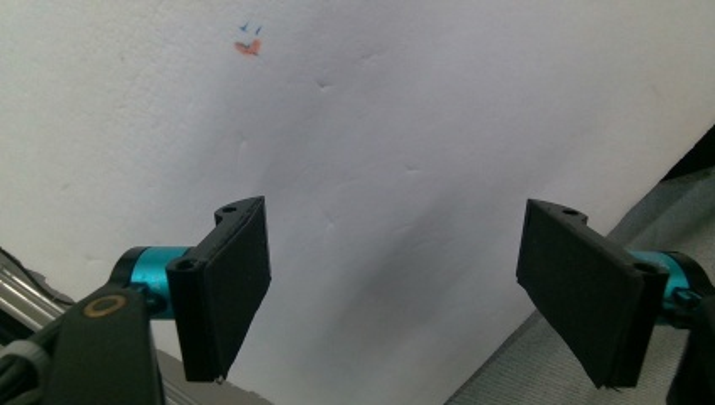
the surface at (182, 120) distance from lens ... 137 mm.
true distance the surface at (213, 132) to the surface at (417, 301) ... 102 mm.
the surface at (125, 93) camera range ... 136 mm.
